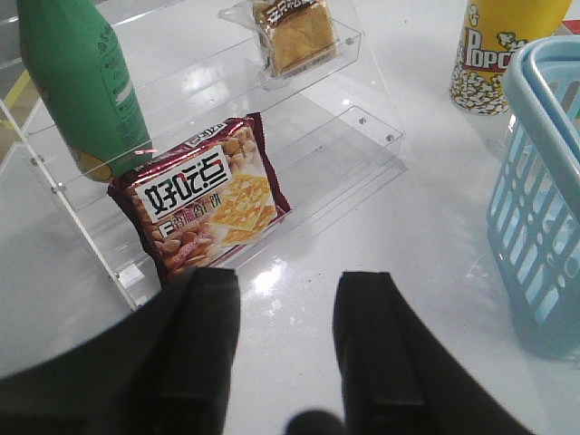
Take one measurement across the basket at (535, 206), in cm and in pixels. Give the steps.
Actual size ≈ 25.5 cm
Edges: (533, 42), (533, 351)
Apparent size = 351 − 42 = 309 px
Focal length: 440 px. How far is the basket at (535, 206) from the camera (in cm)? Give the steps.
Distance from the camera = focal length × actual size / apparent size = 440 × 25.5 / 309 = 36.3 cm
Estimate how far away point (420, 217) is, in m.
0.480
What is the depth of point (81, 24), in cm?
29.7
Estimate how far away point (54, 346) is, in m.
0.394
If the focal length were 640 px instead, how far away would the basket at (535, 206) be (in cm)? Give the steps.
Distance from the camera = focal length × actual size / apparent size = 640 × 25.5 / 309 = 52.8 cm
